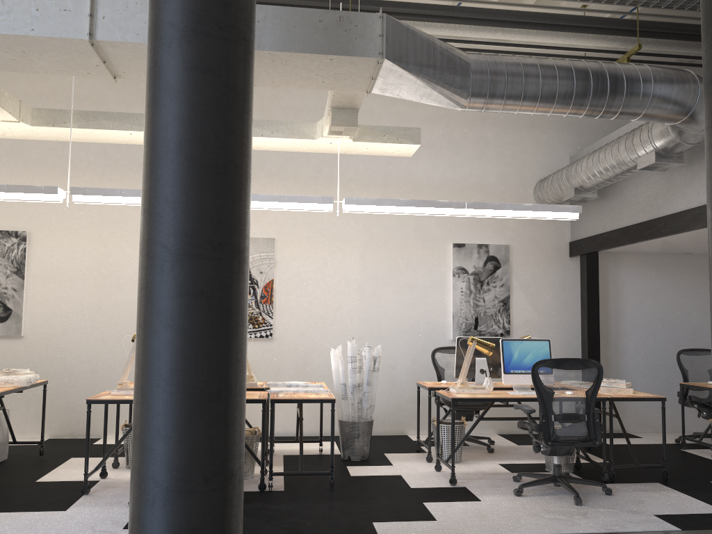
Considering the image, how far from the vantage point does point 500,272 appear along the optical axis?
301 inches

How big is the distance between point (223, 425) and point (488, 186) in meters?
5.72

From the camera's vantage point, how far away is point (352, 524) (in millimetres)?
4084

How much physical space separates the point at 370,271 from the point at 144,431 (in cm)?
490

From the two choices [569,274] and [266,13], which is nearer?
[266,13]

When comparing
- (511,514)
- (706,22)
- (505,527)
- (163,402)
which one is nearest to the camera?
(163,402)

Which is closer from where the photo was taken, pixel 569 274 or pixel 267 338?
pixel 267 338

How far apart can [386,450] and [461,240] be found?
275cm

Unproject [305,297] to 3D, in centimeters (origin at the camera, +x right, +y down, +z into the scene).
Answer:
(-60, 26, 737)

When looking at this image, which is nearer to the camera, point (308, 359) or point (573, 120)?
point (308, 359)

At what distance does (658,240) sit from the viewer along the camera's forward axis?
22.2ft

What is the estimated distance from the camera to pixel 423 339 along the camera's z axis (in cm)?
750

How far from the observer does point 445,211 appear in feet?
19.7

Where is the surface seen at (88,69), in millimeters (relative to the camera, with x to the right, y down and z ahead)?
(-1790, -1384, 4128)

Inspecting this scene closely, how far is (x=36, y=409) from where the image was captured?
691 cm

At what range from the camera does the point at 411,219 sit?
24.9 ft

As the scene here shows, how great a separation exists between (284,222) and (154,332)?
4.70 metres

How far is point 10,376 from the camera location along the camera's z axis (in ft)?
18.0

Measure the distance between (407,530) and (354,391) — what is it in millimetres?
2064

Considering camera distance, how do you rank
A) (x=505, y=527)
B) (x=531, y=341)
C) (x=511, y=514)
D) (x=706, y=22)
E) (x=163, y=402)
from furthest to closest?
(x=531, y=341), (x=511, y=514), (x=505, y=527), (x=706, y=22), (x=163, y=402)

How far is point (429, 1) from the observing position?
744 cm

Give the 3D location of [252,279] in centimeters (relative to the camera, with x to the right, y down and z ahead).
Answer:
(-122, 4, 726)

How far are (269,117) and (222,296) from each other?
506 cm
